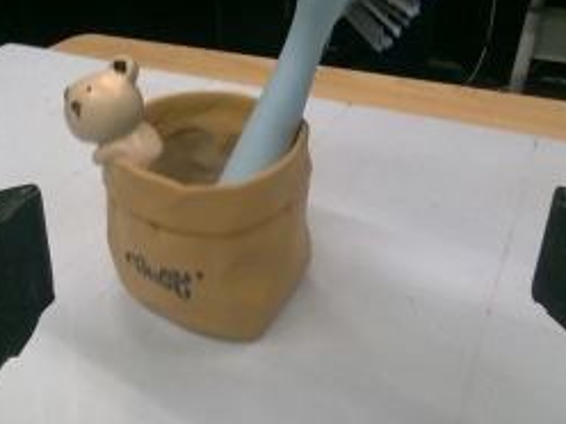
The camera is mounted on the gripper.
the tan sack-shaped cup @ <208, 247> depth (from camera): 16.6 cm
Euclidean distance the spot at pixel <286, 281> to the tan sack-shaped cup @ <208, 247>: 4.2 cm
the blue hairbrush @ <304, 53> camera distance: 16.3 cm
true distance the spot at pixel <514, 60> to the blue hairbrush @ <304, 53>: 152.3 cm
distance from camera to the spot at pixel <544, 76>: 186.4 cm
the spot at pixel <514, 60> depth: 147.4 cm
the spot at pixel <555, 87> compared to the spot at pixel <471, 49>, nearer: The spot at pixel <471, 49>
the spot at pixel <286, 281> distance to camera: 19.6 cm
